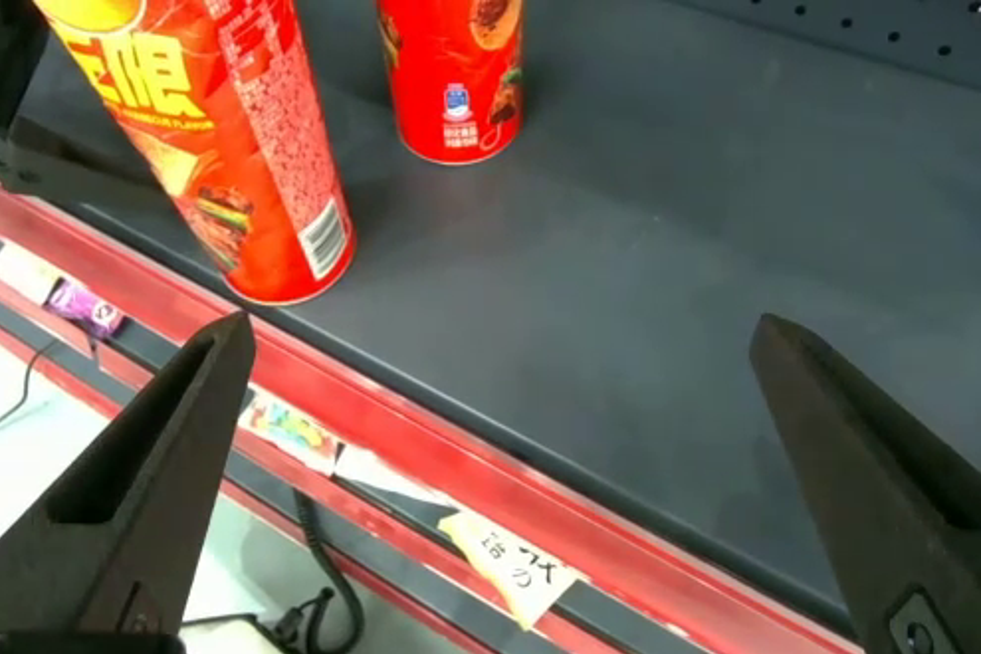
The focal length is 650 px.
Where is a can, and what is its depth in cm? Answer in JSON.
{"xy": [195, 66], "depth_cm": 18.0}
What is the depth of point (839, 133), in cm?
32.8
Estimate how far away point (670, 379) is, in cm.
27.0
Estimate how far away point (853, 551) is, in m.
0.091
